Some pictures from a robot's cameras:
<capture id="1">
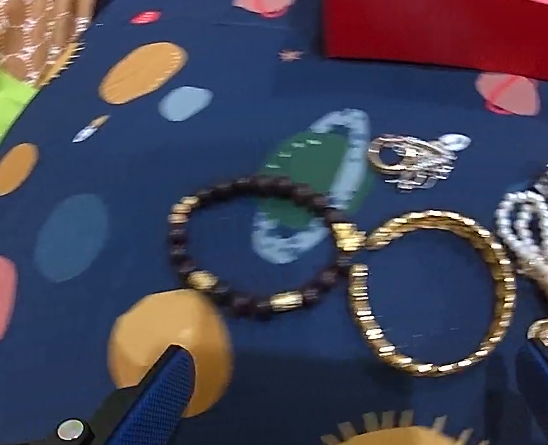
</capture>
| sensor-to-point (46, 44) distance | 0.279 metres |
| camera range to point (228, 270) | 0.140 metres |
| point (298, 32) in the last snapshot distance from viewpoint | 0.205 metres |
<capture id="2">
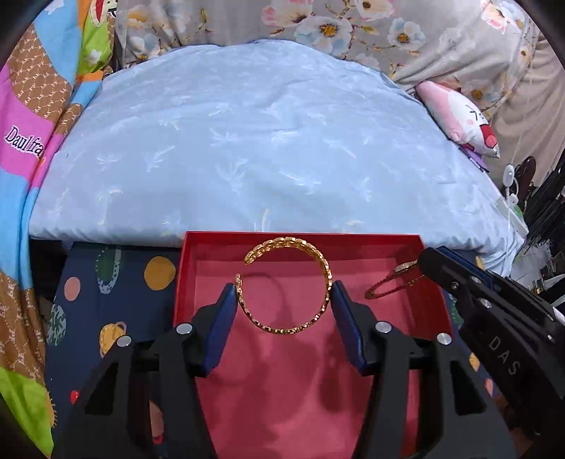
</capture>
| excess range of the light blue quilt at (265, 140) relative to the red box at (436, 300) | 0.101 metres |
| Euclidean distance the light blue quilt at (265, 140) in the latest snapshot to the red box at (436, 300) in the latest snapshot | 0.282 metres |
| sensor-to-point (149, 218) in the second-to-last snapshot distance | 0.156 metres |
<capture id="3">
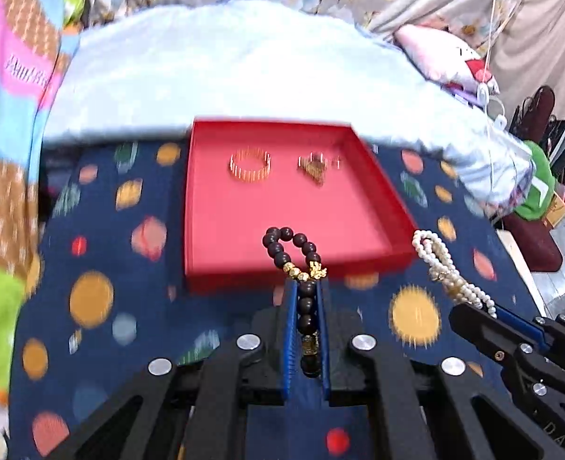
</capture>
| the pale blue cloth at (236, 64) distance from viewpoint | 0.535 metres |
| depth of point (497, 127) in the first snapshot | 0.155 metres |
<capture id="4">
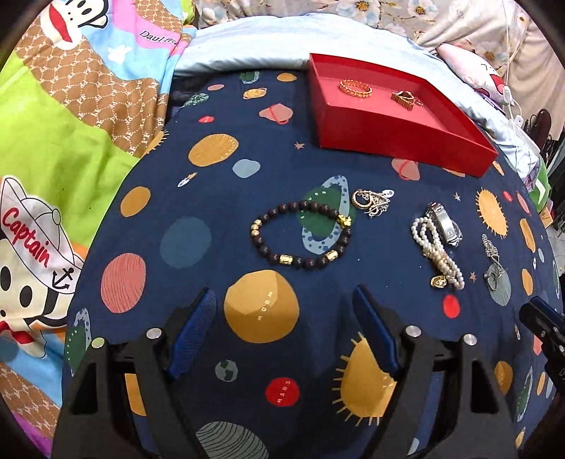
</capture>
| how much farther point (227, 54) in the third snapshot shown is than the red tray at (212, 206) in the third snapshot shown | 0.234 metres |
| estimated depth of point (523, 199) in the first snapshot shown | 0.128 metres |
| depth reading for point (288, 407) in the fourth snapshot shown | 0.094 metres |
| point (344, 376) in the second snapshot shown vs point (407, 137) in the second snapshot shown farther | point (407, 137) in the second snapshot shown |
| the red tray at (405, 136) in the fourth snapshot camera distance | 0.175 metres |
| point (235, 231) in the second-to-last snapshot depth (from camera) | 0.317 metres |
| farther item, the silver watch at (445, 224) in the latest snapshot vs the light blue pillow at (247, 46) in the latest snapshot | the light blue pillow |
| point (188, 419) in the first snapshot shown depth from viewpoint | 0.116 metres |
